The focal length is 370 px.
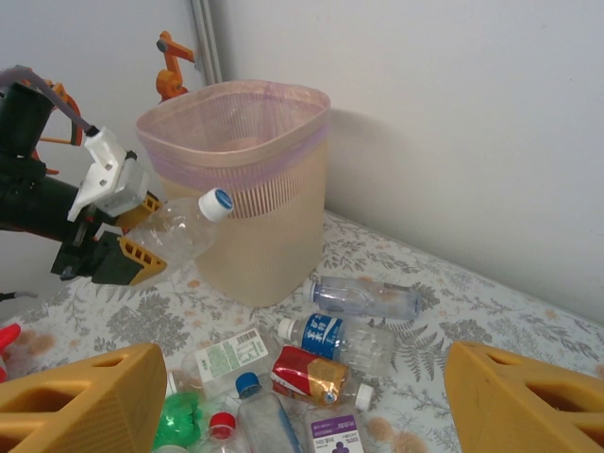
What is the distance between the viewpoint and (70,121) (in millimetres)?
676

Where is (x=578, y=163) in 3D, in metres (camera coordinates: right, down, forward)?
(0.389, -0.087, 0.519)

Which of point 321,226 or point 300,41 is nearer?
point 321,226

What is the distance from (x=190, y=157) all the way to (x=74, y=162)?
392 millimetres

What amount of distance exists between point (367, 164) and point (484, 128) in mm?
241

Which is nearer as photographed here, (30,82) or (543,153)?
(30,82)

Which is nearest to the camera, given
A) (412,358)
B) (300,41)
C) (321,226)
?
(412,358)

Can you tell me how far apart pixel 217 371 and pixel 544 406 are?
19.36 inches

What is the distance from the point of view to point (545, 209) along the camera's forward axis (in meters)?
0.579

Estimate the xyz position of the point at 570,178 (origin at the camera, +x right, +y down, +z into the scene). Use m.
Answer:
(0.389, -0.068, 0.535)

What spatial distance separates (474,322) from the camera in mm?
582

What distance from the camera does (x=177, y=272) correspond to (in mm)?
712

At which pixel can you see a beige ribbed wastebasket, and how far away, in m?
(274,236), 0.540 m

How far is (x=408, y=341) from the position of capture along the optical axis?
56.2cm

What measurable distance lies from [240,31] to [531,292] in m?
0.790

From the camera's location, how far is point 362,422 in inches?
18.57

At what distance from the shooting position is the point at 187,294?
0.664 metres

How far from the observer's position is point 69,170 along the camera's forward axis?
70.6cm
